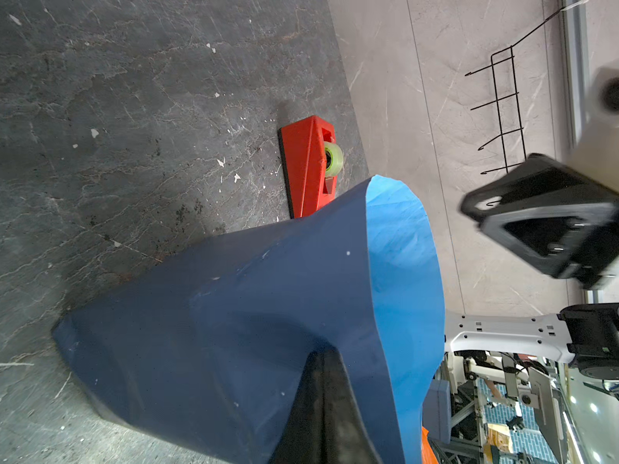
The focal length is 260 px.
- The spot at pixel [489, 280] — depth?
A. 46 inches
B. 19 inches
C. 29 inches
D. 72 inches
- C
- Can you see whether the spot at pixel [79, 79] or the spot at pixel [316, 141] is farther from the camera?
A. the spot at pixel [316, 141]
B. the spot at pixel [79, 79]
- A
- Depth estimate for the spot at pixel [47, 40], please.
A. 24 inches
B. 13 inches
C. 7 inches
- C
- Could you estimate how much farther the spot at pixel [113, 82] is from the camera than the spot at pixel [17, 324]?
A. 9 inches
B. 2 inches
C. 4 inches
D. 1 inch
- B
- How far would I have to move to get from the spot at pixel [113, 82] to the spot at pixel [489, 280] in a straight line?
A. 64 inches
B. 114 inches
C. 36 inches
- C
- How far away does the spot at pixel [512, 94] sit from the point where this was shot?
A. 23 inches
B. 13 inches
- A
